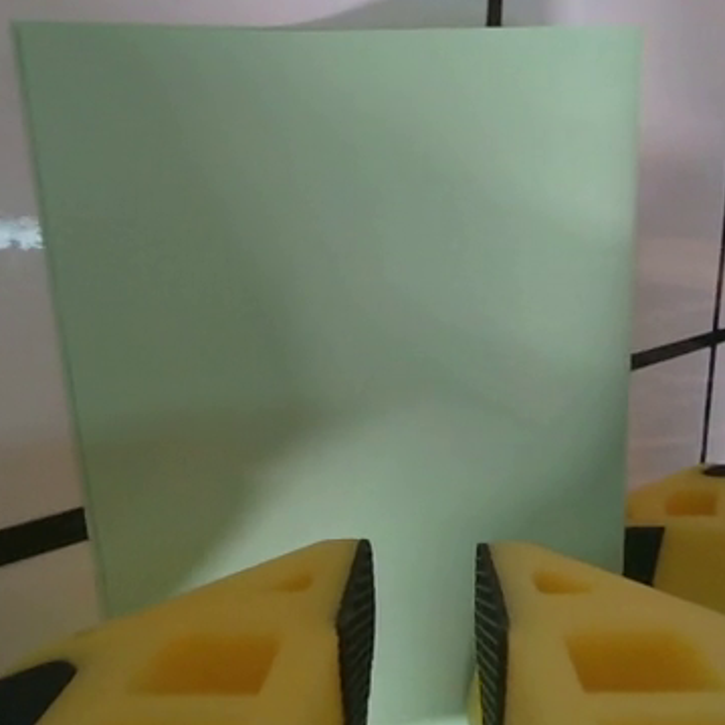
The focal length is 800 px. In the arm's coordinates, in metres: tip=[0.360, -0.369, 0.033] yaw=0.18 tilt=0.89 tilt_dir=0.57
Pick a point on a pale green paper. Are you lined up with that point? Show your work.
Pale green paper: at (340, 251)
Going straight down, the gripper lands at: (299, 519)
Gap right in the picture: about 0.008 m
Gap up in the picture: about 0.036 m
Picture right, in the arm's axes = (cos(yaw), sin(yaw)) = (cos(0.18), sin(0.18)) = (0.984, 0.179)
Picture up, in the arm's axes = (-sin(yaw), cos(yaw)) = (-0.179, 0.984)
Move = gap right * picture right + gap up * picture up = 0.008 * (0.984, 0.179) + 0.036 * (-0.179, 0.984) = (0.001, 0.037) m
Goal = tip + move = (0.360, -0.369) + (0.001, 0.037) = (0.361, -0.332) m
Length of the move = sqrt(0.001^2 + 0.037^2) = 0.037 m
Lined up (within 0.02 m)? 0.037 >= 0.02, so no
